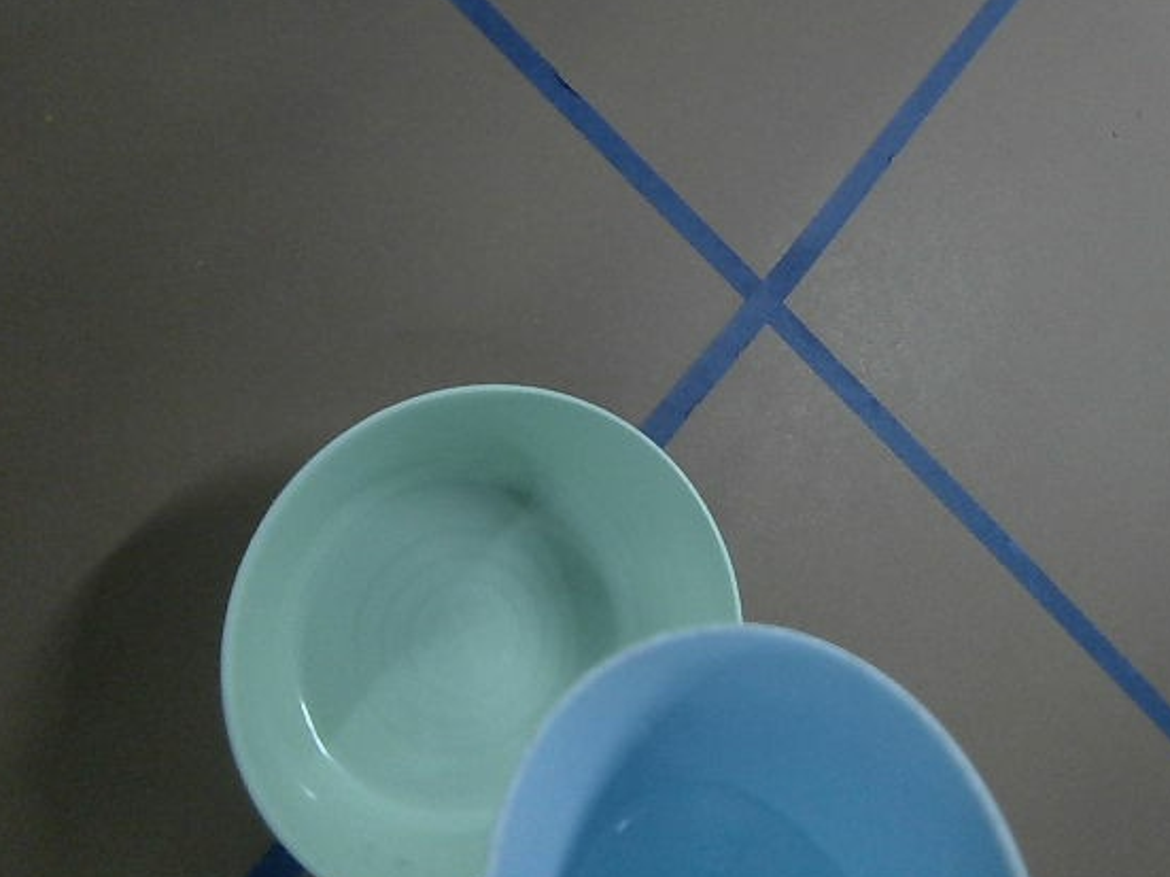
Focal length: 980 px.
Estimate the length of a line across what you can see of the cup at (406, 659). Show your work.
Physical span ≈ 11.7 cm
Endpoints: (259, 812), (633, 426)
Span in the image = √((633 - 259)² + (812 - 426)²) = 537 px
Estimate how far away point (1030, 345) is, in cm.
36.5
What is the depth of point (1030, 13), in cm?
40.6
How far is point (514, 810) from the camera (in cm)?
12.4
